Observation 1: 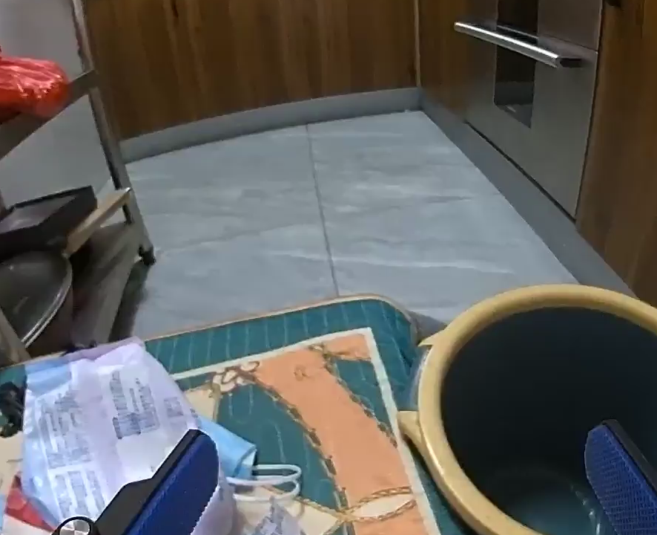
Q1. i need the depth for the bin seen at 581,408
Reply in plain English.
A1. Somewhere near 39.3 centimeters.

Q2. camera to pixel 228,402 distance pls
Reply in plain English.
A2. It's roughly 36.3 centimeters from the lens.

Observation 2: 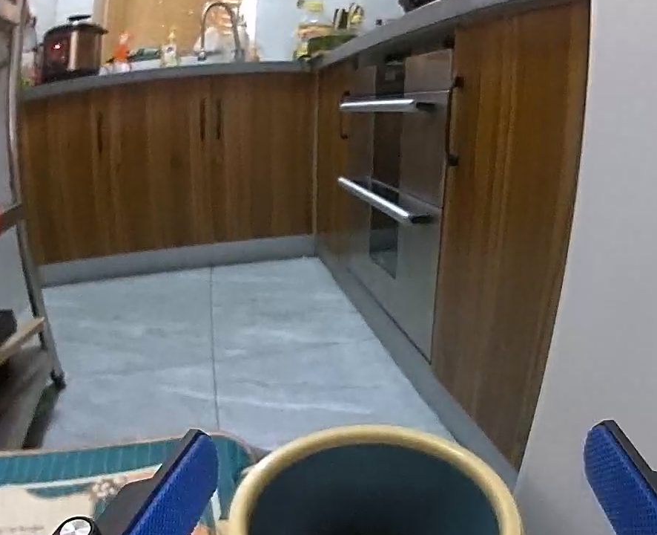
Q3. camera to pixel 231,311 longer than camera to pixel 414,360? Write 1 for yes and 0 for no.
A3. 1

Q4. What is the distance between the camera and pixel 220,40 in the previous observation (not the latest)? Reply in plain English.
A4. Roughly 144.6 centimeters.

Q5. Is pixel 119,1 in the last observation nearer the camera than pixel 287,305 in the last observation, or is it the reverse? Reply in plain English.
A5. Closer: pixel 287,305 in the last observation

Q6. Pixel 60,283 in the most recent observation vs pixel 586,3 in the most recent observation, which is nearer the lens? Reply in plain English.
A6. Closer: pixel 586,3 in the most recent observation

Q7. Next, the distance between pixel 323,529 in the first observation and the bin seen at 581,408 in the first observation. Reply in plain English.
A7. The distance is about 29.4 centimeters.

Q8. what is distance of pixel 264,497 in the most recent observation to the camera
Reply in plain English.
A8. 39.6 centimeters from the camera.

